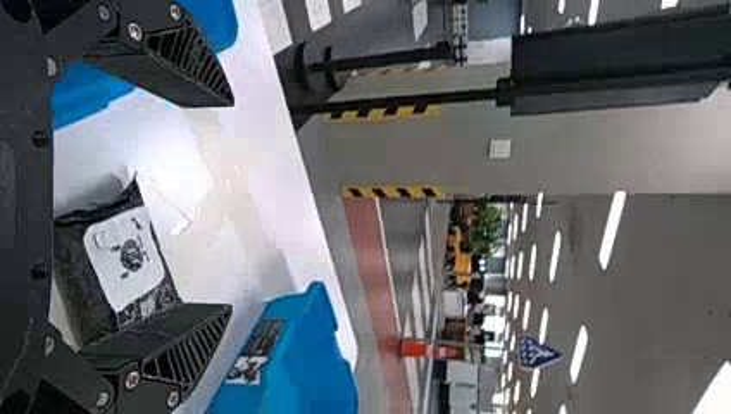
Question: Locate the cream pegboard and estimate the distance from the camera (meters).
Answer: Not in view

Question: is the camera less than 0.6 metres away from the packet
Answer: Yes

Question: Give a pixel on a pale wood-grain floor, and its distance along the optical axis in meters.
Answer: Not in frame

